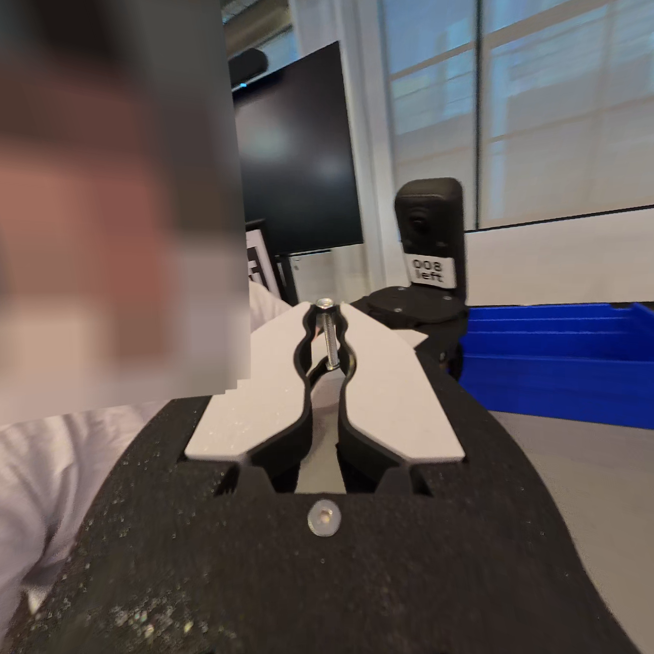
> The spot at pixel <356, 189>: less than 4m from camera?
Yes
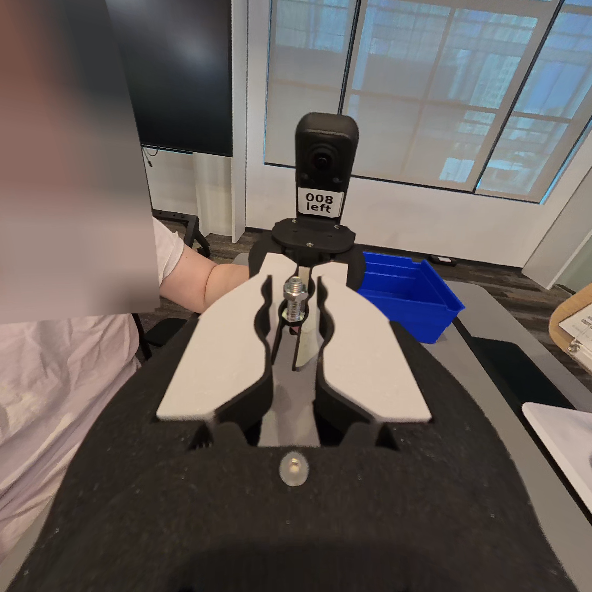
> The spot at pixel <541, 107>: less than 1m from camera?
No
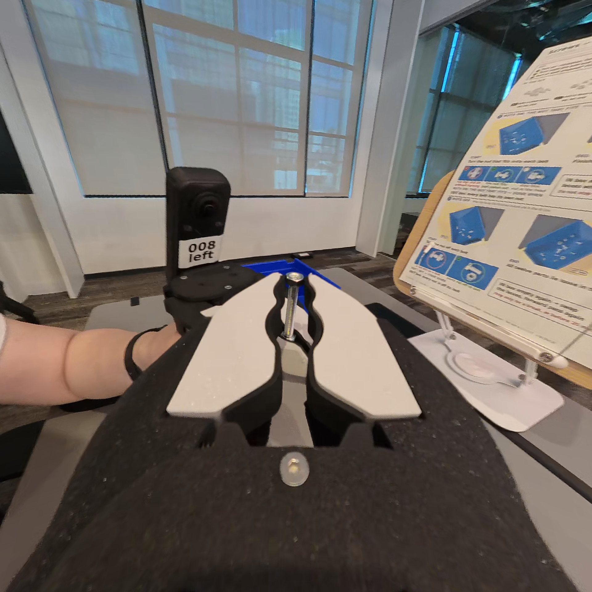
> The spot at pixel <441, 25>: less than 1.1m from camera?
No
